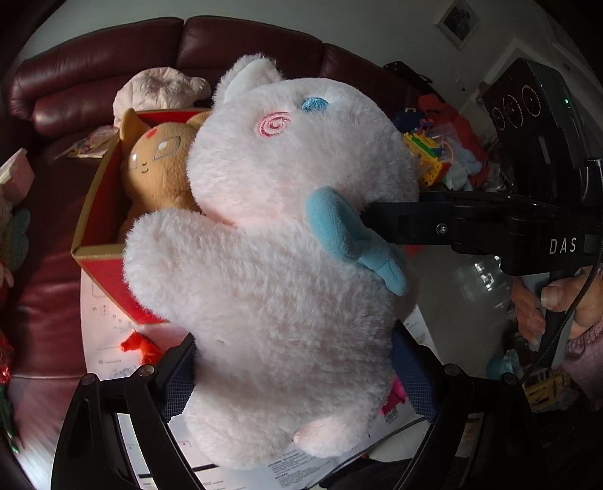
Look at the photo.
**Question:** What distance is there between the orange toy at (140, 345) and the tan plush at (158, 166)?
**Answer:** around 26.1cm

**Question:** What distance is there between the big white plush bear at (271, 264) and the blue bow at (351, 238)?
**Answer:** around 3.0cm

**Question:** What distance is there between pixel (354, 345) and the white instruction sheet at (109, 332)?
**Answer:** around 40.1cm

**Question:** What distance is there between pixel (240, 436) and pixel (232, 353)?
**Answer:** around 4.8cm

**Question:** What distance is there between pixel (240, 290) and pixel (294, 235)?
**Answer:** around 2.7cm

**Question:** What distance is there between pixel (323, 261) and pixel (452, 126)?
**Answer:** around 173.8cm

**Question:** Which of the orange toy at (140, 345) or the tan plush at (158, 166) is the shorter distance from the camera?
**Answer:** the tan plush

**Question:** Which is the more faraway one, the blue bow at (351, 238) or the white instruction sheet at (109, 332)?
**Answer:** the white instruction sheet

